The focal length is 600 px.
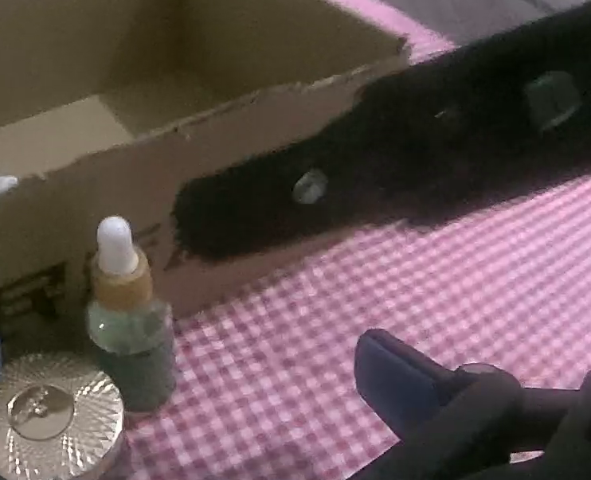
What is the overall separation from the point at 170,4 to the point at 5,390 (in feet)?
1.004

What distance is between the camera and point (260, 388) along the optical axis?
0.258 meters

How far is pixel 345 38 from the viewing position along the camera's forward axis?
0.288m

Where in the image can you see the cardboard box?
[256, 147]

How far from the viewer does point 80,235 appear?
0.202 m

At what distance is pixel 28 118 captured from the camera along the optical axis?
37.9 centimetres

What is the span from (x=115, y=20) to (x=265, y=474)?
310mm

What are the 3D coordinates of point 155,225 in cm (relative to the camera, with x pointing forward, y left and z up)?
(22.6, 5.4, 0.5)

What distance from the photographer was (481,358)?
10.98 inches

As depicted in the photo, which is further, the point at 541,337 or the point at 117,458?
the point at 541,337

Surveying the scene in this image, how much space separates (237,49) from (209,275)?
6.92 inches

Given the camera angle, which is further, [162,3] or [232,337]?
[162,3]

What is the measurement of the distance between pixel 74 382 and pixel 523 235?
0.265m

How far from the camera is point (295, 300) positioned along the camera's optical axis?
0.969 ft

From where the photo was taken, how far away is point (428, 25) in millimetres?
848

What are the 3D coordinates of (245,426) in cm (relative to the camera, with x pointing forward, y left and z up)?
(24.4, 1.9, -7.9)

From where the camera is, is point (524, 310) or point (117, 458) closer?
point (117, 458)

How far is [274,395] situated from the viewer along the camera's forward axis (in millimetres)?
256
